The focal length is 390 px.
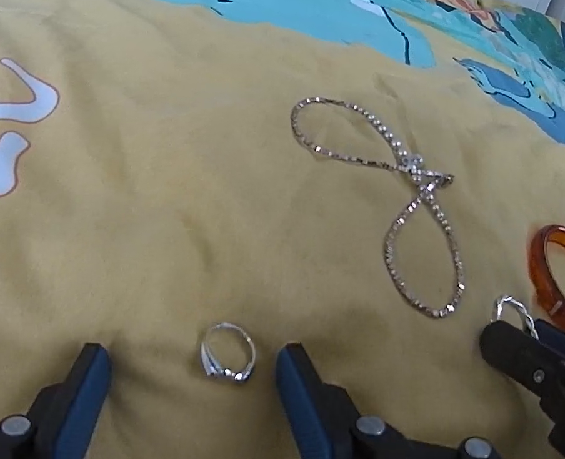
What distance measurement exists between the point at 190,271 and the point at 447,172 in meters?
0.160

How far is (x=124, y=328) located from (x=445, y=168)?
0.189 metres

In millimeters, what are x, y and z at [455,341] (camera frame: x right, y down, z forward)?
(72, 43, 139)

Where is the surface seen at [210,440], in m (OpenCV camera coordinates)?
(-0.017, 0.057, 0.092)

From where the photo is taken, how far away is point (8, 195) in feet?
0.383

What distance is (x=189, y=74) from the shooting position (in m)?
0.198

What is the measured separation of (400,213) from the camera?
0.173 meters

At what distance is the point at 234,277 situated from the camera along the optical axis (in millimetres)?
127

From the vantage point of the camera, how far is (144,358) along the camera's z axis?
0.100 meters

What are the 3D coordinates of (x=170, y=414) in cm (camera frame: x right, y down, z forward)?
(-2.8, 5.0, 9.2)

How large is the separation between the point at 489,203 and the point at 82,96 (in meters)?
0.230

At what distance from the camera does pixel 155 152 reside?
15.3 cm

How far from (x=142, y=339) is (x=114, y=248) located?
3.4 centimetres

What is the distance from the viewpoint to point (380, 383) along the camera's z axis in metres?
0.119

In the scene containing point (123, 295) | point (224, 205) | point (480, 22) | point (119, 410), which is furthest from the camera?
point (480, 22)

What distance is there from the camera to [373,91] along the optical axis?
0.238 m

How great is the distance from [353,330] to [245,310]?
0.126 ft

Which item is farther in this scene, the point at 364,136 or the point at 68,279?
the point at 364,136

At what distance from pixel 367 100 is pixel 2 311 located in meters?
0.221

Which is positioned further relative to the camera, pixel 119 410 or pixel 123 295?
pixel 123 295

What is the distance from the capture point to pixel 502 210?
8.12 inches

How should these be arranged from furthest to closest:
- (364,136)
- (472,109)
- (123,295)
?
(472,109) → (364,136) → (123,295)

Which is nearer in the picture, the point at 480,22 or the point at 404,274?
the point at 404,274
